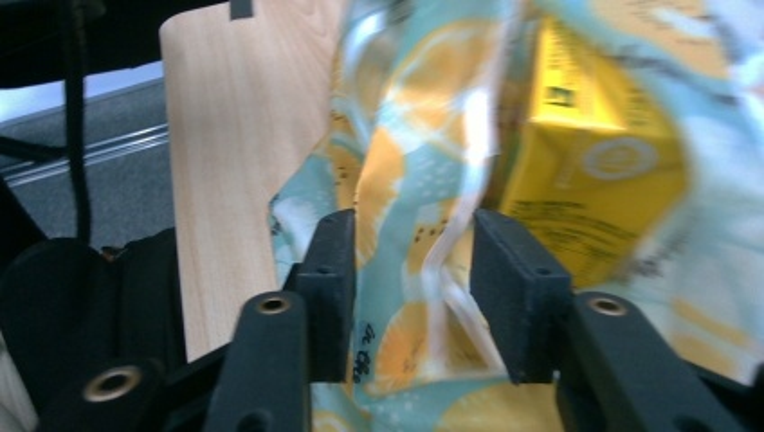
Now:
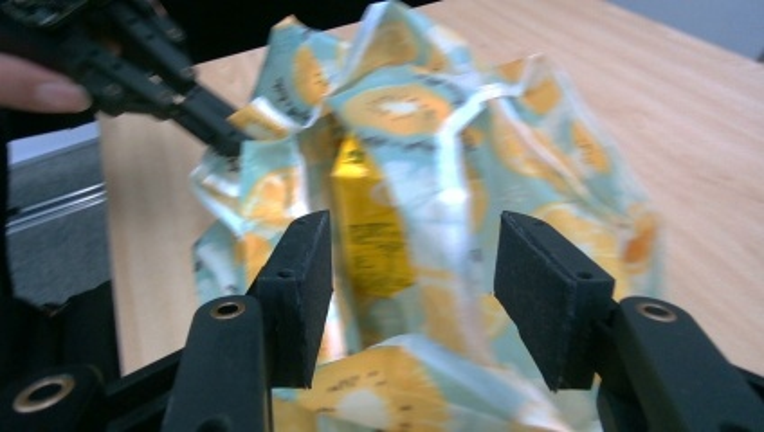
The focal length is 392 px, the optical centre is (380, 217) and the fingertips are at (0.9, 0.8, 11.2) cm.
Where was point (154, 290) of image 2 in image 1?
[222, 253]
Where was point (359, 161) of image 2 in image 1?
[569, 104]
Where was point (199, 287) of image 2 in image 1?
[276, 254]
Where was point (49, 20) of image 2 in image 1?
out of view
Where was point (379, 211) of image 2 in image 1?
[580, 186]
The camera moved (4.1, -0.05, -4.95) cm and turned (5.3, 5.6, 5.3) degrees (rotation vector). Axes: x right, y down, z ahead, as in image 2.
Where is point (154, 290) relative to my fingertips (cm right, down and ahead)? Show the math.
Match in image 1: (222, 253)
Lens distortion: small
With the camera's turn undone = (222, 253) rotated by (-5.3, -5.6, -5.3) degrees = (179, 310)
Shift in x = 179 - 154 = 25 px
Pixels from centre = 179 - 380 = -201 px
Depth = (focal length * move right - pixels from centre * move ahead) / shift = (392 * 4.1 - (-201) * (-4.95)) / 25 = (1607.2 - 994.95) / 25 = 612.25 / 25 = 24.5 cm
Right of the camera ≈ -14.2 cm
Down from the camera ≈ 4.7 cm
From the fingertips = (right, down, depth) - fingertips = (-14.2, 4.7, 24.5) - (0.9, 0.8, 11.2) = (-15.1, 3.9, 13.3) cm
Would closing now pinch that exact spot? no
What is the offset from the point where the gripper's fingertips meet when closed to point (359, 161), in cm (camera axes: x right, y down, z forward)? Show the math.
Match in image 1: (569, 104)
Lens distortion: small
With the camera's turn undone = (569, 104) rotated by (-5.3, -5.6, -5.3) degrees = (511, 132)
Shift in x = 511 - 359 = 152 px
Pixels from centre = 511 - 380 = 131 px
Depth = (focal length * move right - pixels from centre * move ahead) / shift = (392 * 4.1 - 131 * (-4.95)) / 152 = (1607.2 - (-648.45)) / 152 = 2255.65 / 152 = 14.8 cm
Right of the camera = (x - centre x) * depth / focal length = (359 - 380) * 14.8 / 392 = -0.8 cm
Down from the camera = (y - centre y) * depth / focal length = (161 - 217) * 14.8 / 392 = -2.1 cm
From the fingertips = (right, down, depth) - fingertips = (-0.8, -2.1, 14.8) - (0.9, 0.8, 11.2) = (-1.7, -2.9, 3.6) cm
Would closing now pinch that exact spot? no
